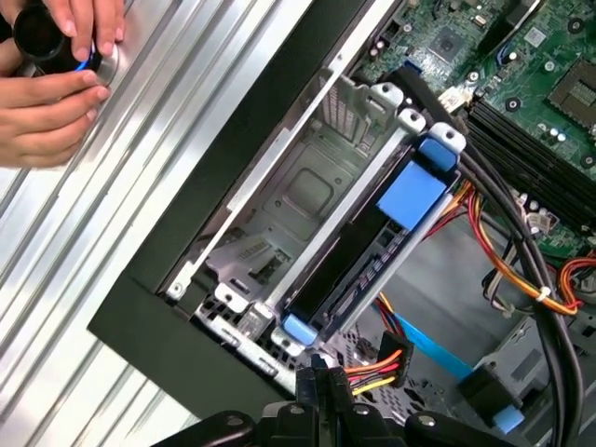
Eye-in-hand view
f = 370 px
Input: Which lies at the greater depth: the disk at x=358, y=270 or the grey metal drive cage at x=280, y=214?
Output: the grey metal drive cage
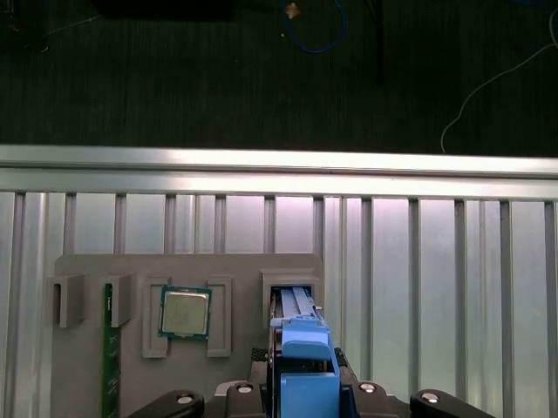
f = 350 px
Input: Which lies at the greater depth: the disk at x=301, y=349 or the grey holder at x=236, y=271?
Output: the grey holder
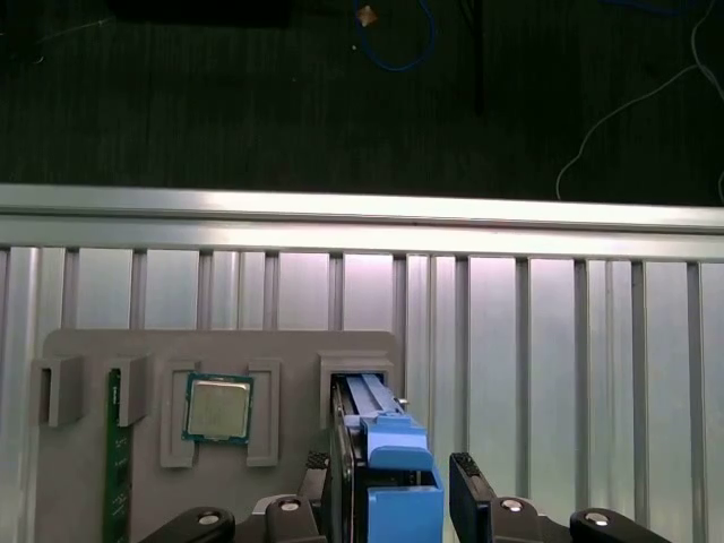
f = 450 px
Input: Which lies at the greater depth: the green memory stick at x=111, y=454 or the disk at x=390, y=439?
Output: the green memory stick
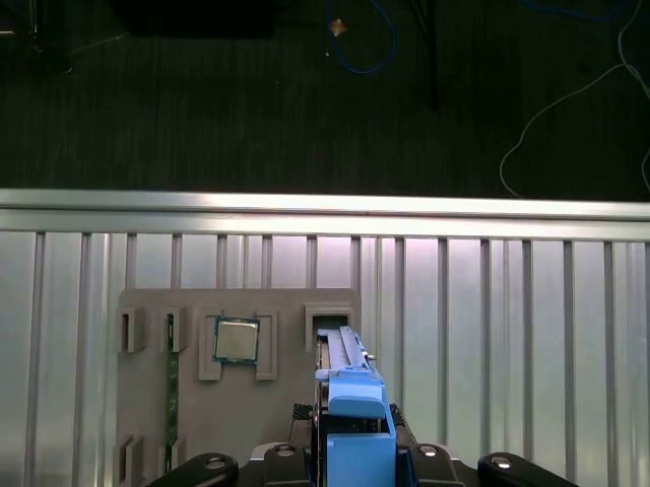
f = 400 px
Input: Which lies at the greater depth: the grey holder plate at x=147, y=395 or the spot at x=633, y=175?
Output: the spot at x=633, y=175
